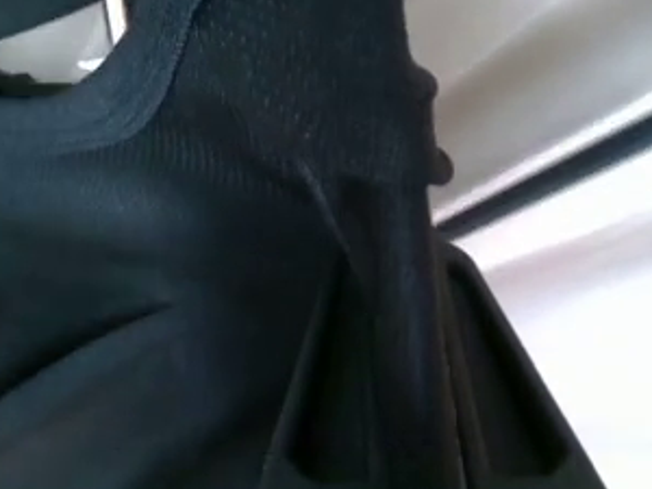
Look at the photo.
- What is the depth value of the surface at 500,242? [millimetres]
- 853 millimetres
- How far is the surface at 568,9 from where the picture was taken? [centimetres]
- 64.0 centimetres
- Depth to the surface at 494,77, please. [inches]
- 28.4 inches
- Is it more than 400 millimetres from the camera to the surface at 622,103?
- yes
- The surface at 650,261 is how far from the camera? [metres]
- 0.721 metres
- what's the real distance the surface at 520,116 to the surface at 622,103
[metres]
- 0.109 metres
